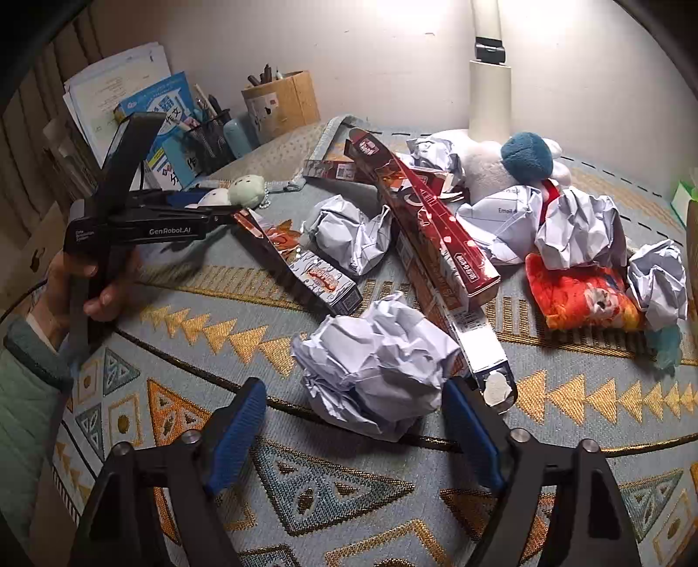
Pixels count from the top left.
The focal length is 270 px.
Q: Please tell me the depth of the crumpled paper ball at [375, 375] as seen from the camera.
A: About 8.5 centimetres.
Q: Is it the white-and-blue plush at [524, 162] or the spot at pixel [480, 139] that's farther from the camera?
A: The spot at pixel [480, 139].
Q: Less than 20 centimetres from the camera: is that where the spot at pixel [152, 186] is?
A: No.
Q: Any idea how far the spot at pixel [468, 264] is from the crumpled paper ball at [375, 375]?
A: About 6.6 centimetres.
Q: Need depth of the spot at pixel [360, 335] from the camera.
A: About 9.3 centimetres.
